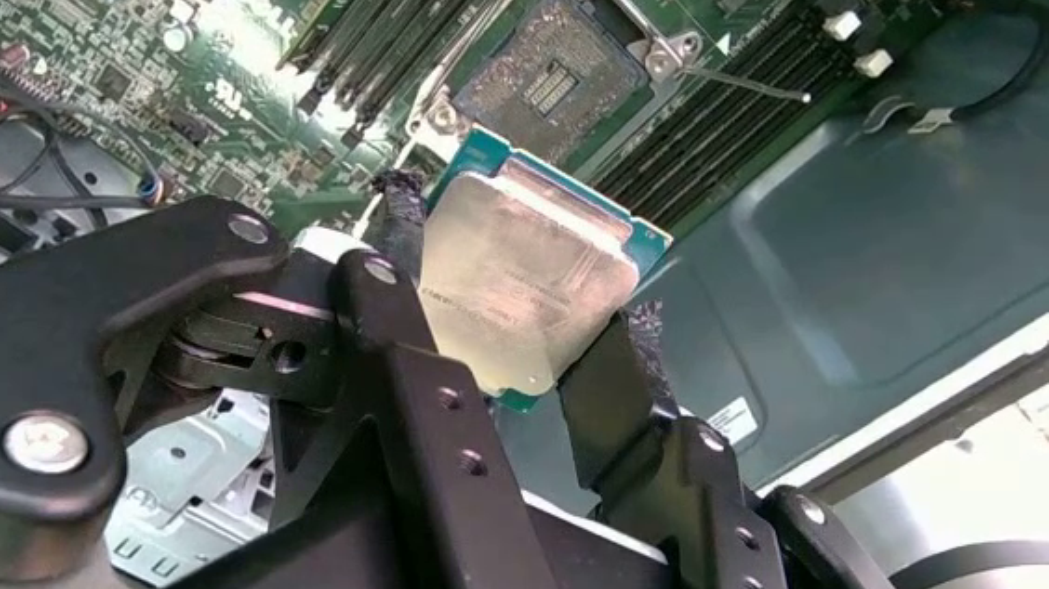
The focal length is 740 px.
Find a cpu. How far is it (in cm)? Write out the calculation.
Location: (527, 270)
Endpoints: (425, 219), (601, 328)
Size in the image = √((601 - 425)² + (328 - 219)²) = 207 px
Real size ≈ 4.2 cm
Distance from the camera = focal length × real size / size in the image = 740 × 4.2 / 207 = 15.0 cm
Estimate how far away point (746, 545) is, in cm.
9.5
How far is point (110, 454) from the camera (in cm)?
6.4
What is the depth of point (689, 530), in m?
0.10
